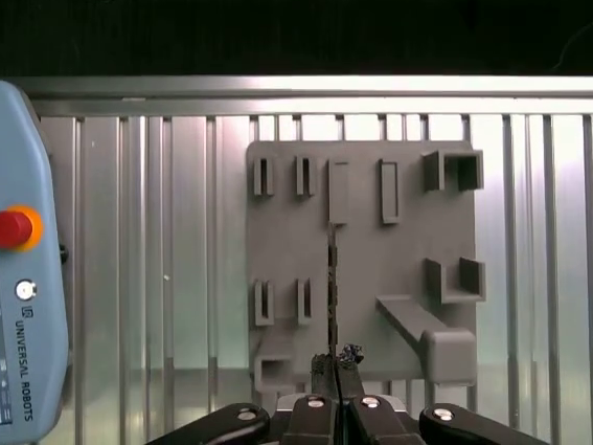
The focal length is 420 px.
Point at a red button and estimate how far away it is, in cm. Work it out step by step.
Position in the image: (7, 227)
Edge pixels: (8, 210), (8, 248)
Apparent span = 248 - 210 = 38 px
Actual span: about 2.9 cm
Depth = focal length * actual span / apparent span = 420 * 2.9 / 38 = 32.1 cm
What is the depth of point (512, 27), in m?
1.20
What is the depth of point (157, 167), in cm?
37.6
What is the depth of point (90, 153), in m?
0.37
